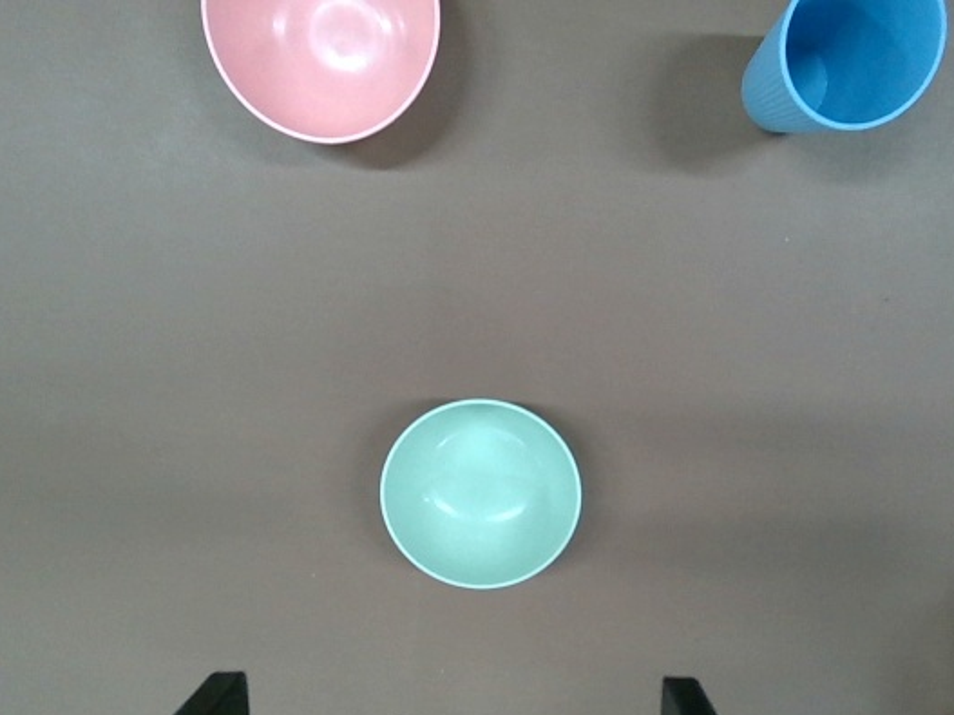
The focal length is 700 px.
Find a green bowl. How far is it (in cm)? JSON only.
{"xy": [480, 493], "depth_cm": 51.1}
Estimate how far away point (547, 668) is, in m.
0.55
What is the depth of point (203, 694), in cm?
13.6
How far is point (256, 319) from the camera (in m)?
0.49
